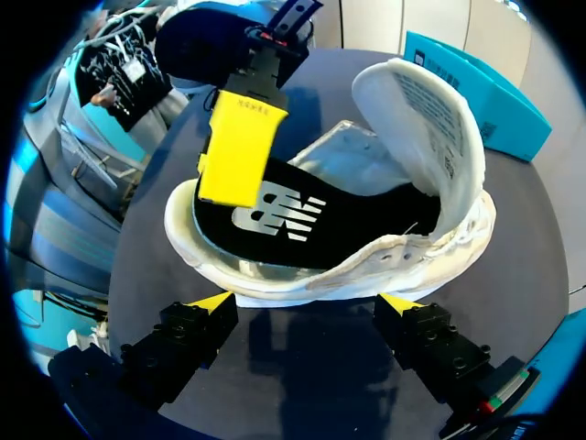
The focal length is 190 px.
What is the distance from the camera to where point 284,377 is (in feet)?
0.457

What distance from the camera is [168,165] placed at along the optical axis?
28.4 centimetres

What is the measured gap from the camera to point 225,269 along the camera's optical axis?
9.9 cm

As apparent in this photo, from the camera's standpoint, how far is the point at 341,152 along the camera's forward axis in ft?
0.375

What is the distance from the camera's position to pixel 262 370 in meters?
0.143

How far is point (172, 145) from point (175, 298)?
1.041ft

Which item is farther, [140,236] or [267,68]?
[140,236]

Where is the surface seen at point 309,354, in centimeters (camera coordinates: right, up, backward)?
(0.3, -11.8, -14.8)

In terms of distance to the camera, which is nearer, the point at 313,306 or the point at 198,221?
the point at 198,221

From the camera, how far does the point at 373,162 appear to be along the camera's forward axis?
11.6 centimetres

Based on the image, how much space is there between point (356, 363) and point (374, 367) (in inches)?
0.74

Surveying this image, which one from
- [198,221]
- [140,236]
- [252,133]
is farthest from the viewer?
[140,236]

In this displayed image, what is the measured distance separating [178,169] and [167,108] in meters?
0.790

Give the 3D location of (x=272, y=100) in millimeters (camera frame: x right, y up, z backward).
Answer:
(-13, 49, -63)

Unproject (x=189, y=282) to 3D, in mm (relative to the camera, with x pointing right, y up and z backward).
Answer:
(-134, -66, -187)

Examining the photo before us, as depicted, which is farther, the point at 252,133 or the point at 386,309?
the point at 386,309

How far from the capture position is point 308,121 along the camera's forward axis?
0.278 metres

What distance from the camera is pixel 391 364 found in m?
0.133

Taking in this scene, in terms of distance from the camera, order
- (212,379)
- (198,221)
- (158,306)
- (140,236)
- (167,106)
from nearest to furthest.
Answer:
(198,221), (212,379), (158,306), (140,236), (167,106)

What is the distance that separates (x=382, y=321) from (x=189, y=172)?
32.1cm

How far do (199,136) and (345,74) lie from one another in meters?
0.368

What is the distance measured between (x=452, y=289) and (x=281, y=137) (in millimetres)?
301

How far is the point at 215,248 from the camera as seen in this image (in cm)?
10.1
